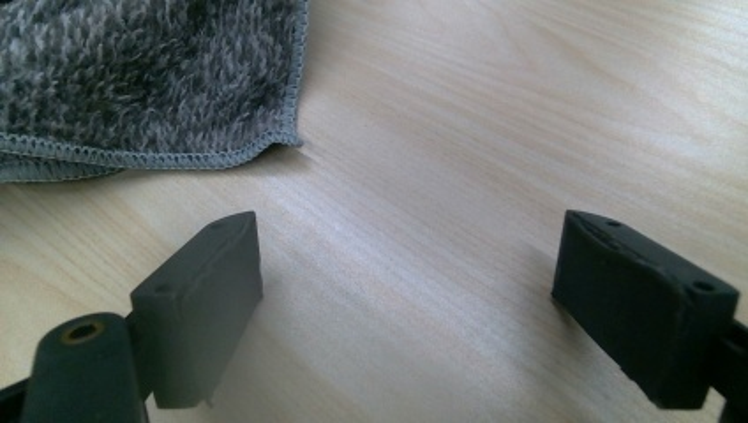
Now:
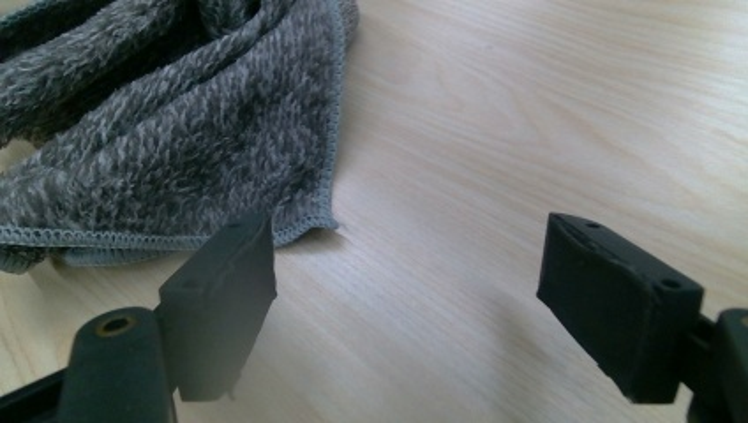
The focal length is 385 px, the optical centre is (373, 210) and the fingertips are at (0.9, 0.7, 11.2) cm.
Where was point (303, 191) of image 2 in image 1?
[265, 108]
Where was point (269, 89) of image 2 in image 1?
out of view
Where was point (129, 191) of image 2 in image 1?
[52, 89]
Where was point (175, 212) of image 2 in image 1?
[113, 122]
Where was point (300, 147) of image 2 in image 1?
[261, 56]
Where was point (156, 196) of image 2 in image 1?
[87, 100]
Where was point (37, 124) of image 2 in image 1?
out of view
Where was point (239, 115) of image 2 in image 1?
[188, 14]
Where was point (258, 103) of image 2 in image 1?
[211, 2]
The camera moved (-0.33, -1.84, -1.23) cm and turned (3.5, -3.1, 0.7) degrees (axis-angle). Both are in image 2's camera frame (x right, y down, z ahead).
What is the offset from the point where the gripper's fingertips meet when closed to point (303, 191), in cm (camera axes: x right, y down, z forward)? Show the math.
In image 1: (265, 108)
Lens distortion: small
With the camera's turn undone = (265, 108) rotated by (-3.5, 3.1, -0.7) degrees = (287, 135)
Disparity in y = 135 - 191 = -56 px
Pixels from centre = 135 - 210 = -75 px
Depth = (focal length * move down - pixels from centre * move ahead) / disparity = (385 * (-1.84) - (-75) * (-1.23)) / (-56) = (-708.4 - 92.25) / (-56) = -800.65 / (-56) = 14.3 cm
Right of the camera = (x - centre x) * depth / focal length = (303 - 373) * 14.3 / 385 = -2.6 cm
Down from the camera = (y - centre y) * depth / focal length = (191 - 210) * 14.3 / 385 = -0.7 cm
From the fingertips = (right, down, depth) - fingertips = (-2.6, -0.7, 14.3) - (0.9, 0.7, 11.2) = (-3.5, -1.4, 3.1) cm
If I closed now, would that point be between the fingertips? no
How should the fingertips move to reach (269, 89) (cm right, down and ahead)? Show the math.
In image 1: out of view, so can't triangulate
Depth by eye: about 13.7 cm
Right of the camera = (x - centre x) * depth / focal length = (269 - 373) * 13.7 / 385 = -3.7 cm
Down from the camera = (y - centre y) * depth / focal length = (89 - 210) * 13.7 / 385 = -4.3 cm
From the fingertips = (right, down, depth) - fingertips = (-3.7, -4.3, 13.7) - (0.9, 0.7, 11.2) = (-4.6, -5.0, 2.5) cm
If I closed now, would that point be between the fingertips? no
